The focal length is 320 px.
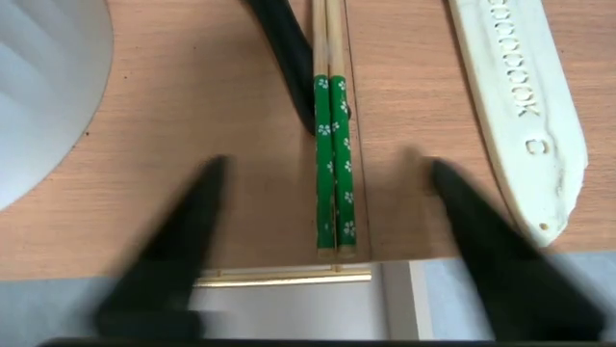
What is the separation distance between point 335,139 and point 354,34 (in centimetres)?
7.2

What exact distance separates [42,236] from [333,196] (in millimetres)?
122

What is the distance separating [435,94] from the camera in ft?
0.514

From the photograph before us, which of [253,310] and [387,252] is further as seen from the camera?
[253,310]

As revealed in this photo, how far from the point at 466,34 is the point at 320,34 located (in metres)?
0.073

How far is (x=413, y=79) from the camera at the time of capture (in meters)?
0.160

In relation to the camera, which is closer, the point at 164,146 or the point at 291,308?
the point at 164,146

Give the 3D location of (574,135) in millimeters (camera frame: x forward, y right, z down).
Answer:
(143, 123, -17)

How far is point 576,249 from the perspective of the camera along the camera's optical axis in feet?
0.457

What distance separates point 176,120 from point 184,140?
11 millimetres

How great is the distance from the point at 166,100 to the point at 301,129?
0.067m

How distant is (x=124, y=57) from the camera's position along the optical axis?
15.9 cm

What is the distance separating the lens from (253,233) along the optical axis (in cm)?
13.5

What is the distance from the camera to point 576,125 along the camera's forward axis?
14.5 centimetres

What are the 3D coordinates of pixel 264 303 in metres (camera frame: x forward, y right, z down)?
(0.490, -0.066, 0.204)

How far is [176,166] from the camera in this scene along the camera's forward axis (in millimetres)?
142

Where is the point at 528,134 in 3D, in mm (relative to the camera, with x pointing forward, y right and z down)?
(141, 100, -17)

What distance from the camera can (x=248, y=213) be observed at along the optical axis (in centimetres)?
13.7

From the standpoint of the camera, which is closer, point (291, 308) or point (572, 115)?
point (572, 115)

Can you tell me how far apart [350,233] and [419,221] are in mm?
39

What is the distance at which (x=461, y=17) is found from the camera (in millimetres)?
158
